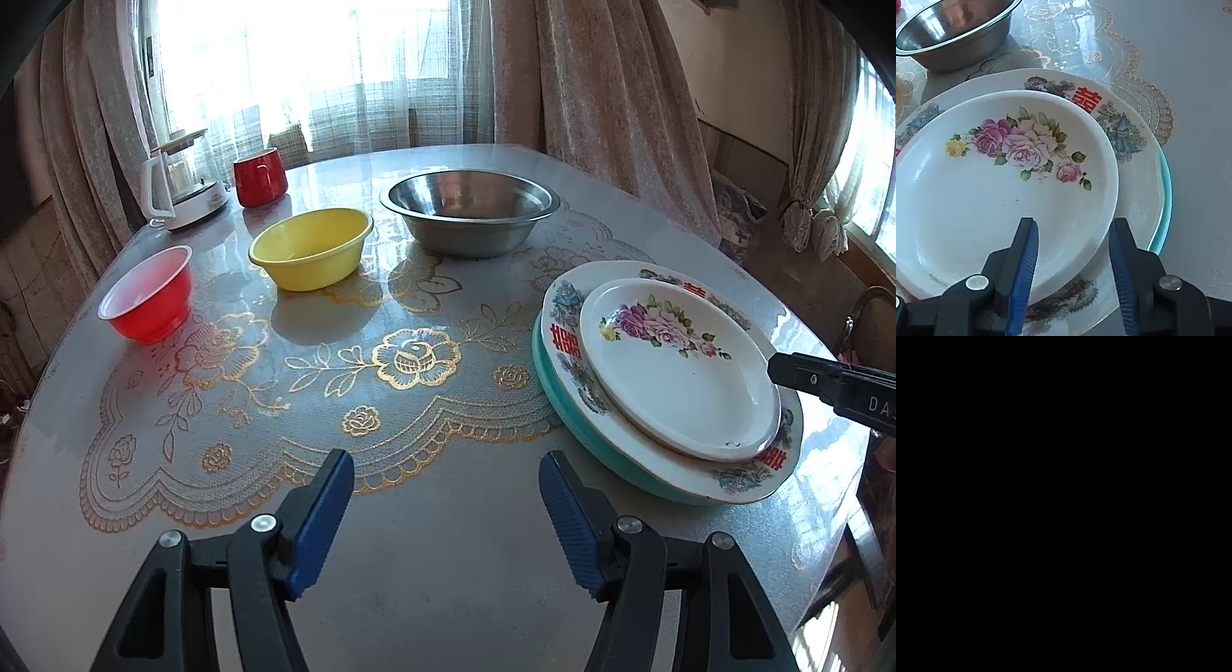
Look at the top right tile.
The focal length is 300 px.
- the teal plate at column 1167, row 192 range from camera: 15 centimeters
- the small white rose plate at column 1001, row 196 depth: 19 centimeters
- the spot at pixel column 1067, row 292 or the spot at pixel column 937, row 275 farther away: The spot at pixel column 937, row 275
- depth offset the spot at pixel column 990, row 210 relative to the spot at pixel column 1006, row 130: -3 centimeters
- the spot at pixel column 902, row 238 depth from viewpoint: 16 centimeters
